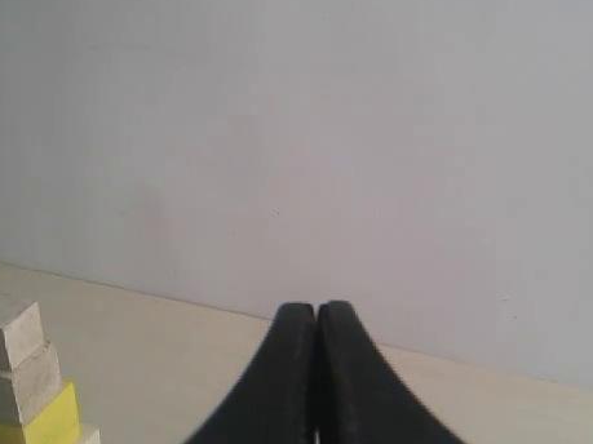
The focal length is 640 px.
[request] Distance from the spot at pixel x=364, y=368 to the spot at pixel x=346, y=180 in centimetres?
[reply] 68.9 cm.
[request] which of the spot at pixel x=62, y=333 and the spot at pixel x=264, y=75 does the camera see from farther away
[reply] The spot at pixel x=62, y=333.
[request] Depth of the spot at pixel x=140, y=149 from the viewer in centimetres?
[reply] 86.6 cm.
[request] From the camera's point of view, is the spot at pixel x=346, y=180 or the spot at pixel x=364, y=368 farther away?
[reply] The spot at pixel x=346, y=180.
